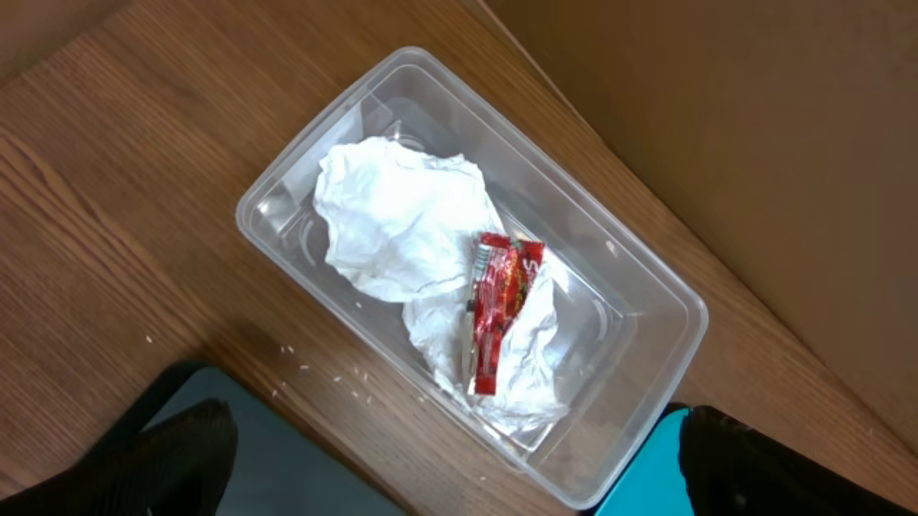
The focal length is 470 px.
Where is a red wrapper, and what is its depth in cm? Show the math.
Position in the image: (508, 258)
Endpoints: (483, 394), (512, 241)
Span in pixels = √((512 - 483)² + (394 - 241)²) = 156 px
True span ≈ 13.1 cm
Depth = focal length · true span / span in pixels = 470 · 13.1 / 156 = 39.5 cm
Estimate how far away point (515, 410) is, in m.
0.401
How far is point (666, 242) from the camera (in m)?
0.483
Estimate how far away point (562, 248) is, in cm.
44.4
